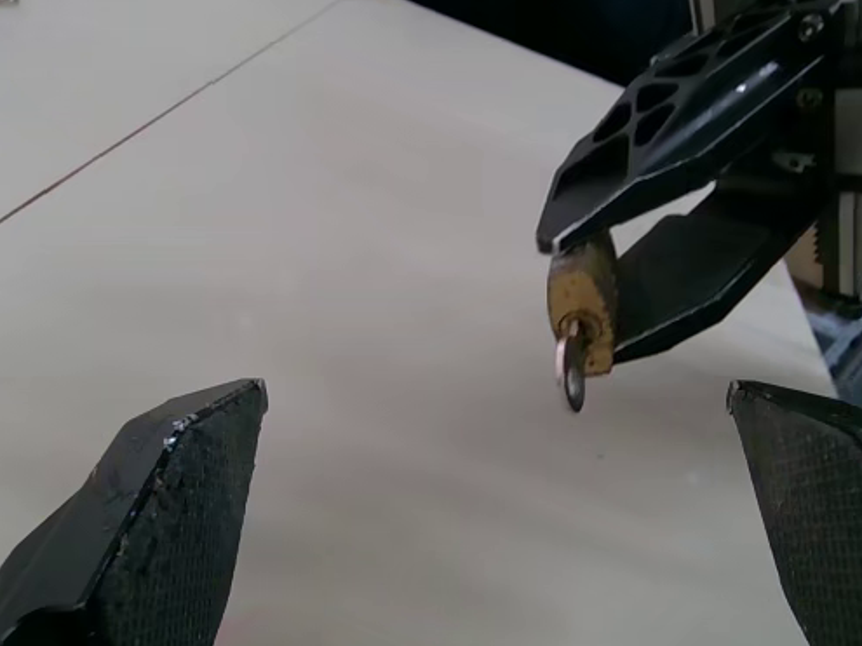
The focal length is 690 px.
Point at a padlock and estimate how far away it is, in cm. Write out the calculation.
Pixel: (582, 291)
Opposite edges: (549, 322), (615, 322)
Size in the image = 615 − 549 = 66 px
Physical size ≈ 1.1 cm
Depth = focal length × physical size / size in the image = 690 × 1.1 / 66 = 11.5 cm
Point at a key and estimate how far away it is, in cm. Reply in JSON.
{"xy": [570, 366], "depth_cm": 11.8}
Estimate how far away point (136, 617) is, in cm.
6.2
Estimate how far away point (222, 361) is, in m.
0.227
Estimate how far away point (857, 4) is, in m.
0.122
